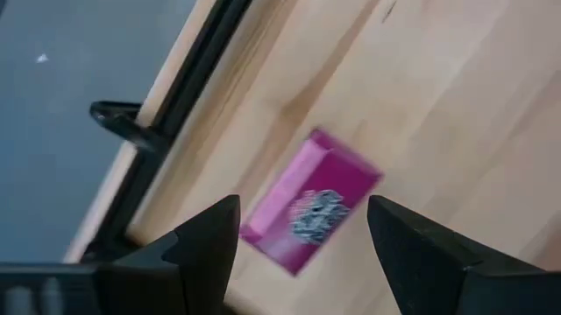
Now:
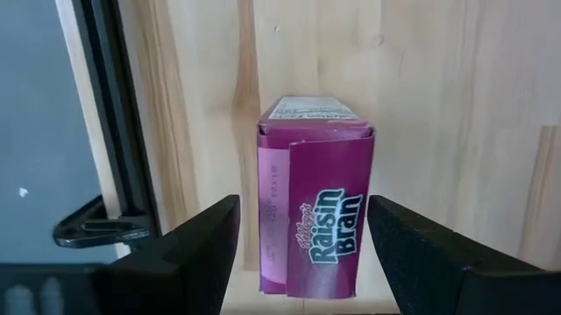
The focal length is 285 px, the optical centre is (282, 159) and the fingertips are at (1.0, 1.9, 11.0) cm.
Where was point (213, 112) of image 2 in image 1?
[267, 104]
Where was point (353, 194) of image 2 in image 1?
[345, 205]
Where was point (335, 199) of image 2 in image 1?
[333, 200]
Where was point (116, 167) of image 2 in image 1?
[170, 96]
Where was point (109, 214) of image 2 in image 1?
[137, 120]
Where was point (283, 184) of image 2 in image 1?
[306, 170]
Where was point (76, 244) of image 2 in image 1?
[103, 123]
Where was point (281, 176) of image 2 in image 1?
[309, 164]
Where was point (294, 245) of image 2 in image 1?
[286, 213]
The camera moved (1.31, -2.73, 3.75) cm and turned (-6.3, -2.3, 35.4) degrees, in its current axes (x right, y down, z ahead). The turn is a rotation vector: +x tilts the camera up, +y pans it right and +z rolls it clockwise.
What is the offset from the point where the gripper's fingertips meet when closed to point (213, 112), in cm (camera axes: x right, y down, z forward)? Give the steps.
In image 1: (267, 104)
Lens distortion: small
Without the rotation = (267, 104) rotated by (6.3, 2.3, -35.4) degrees = (238, 89)
Parallax in x = 238 - 213 = 25 px
Pixels from centre = 238 - 282 = -44 px
Depth = (focal length × move right - pixels from centre × move ahead) / parallax = (285 × 1.31 - (-44) × 3.75) / 25 = (373.35 - (-165)) / 25 = 538.35 / 25 = 21.5 cm
Right of the camera = (x - centre x) × depth / focal length = (213 - 282) × 21.5 / 285 = -5.2 cm
Down from the camera = (y - centre y) × depth / focal length = (112 - 159) × 21.5 / 285 = -3.5 cm
From the fingertips = (right, down, depth) - fingertips = (-5.2, -3.5, 21.5) - (1.0, 1.9, 11.0) = (-6.2, -5.4, 10.5) cm
Between the fingers? no
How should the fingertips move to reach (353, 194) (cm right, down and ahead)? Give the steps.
In image 1: (345, 205)
Lens distortion: small
Without the rotation = (345, 205) rotated by (6.3, 2.3, -35.4) degrees = (362, 127)
Parallax in y = 127 - 194 = -67 px
Pixels from centre = 127 - 159 = -32 px
Depth = (focal length × move down - pixels from centre × move ahead) / parallax = (285 × (-2.73) - (-32) × 3.75) / (-67) = (-778.05 - (-120)) / (-67) = -658.05 / (-67) = 9.8 cm
Right of the camera = (x - centre x) × depth / focal length = (353 - 282) × 9.8 / 285 = 2.4 cm
Down from the camera = (y - centre y) × depth / focal length = (194 - 159) × 9.8 / 285 = 1.2 cm
From the fingertips = (right, down, depth) - fingertips = (2.4, 1.2, 9.8) - (1.0, 1.9, 11.0) = (1.4, -0.7, -1.2) cm
Between the fingers? maybe
